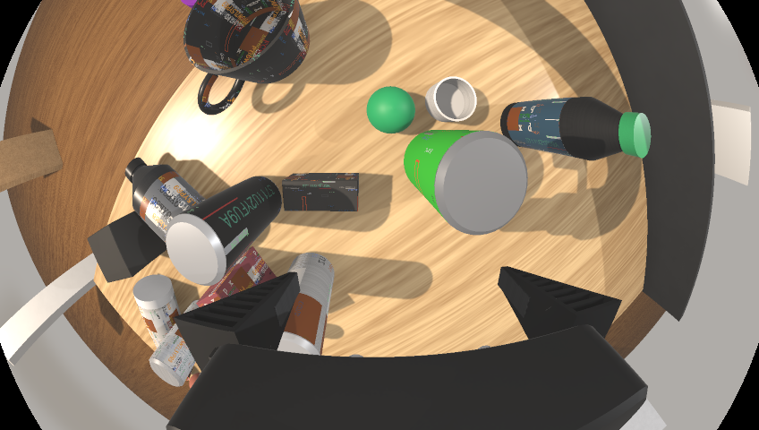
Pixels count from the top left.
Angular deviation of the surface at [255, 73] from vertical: 4 deg
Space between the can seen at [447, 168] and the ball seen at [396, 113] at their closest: 1.4cm
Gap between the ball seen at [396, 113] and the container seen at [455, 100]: 1.6cm
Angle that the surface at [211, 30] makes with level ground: 86 deg
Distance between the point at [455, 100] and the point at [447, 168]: 13.5cm
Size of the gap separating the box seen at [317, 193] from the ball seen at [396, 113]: 4.7cm
